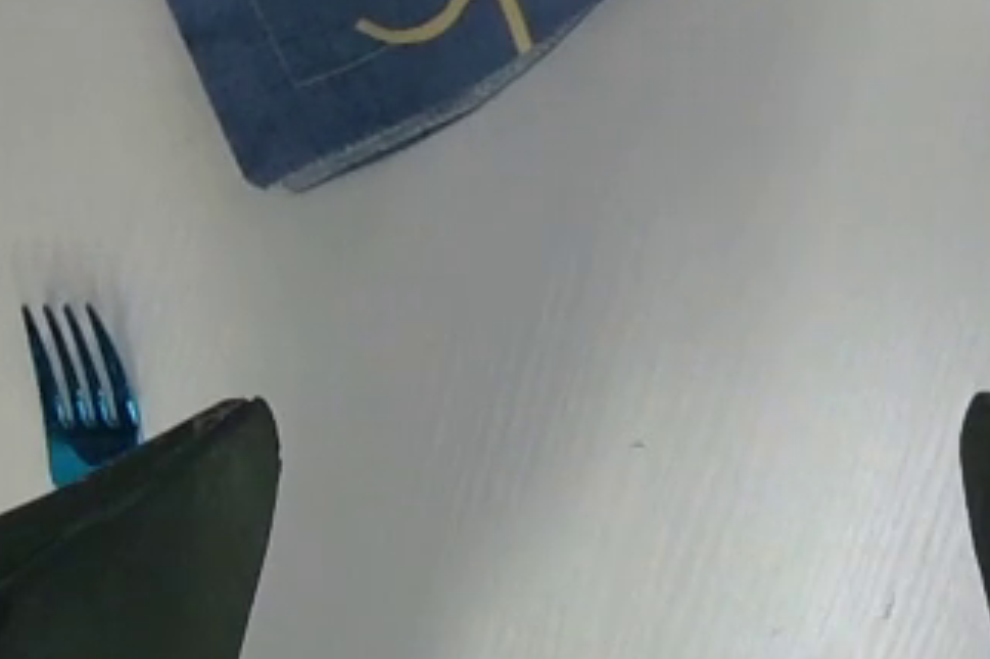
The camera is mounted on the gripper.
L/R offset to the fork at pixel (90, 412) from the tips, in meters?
Just about 0.136 meters to the left.
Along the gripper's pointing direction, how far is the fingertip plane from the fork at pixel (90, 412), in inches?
Roughly 3.5 inches.
